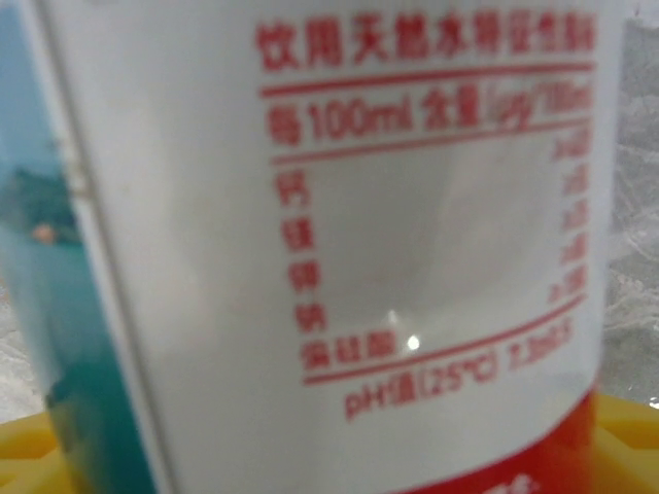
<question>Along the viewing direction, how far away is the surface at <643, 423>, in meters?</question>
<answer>about 0.069 meters</answer>
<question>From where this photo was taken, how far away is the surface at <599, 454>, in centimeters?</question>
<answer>about 6.1 centimeters</answer>
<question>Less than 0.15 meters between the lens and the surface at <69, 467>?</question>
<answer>yes</answer>
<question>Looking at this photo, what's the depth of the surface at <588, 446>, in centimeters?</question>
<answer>about 6.3 centimeters</answer>
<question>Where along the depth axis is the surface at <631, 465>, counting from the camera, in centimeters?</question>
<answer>about 5.6 centimeters</answer>
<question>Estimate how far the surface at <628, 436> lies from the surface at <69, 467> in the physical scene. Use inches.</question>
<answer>about 3.7 inches</answer>
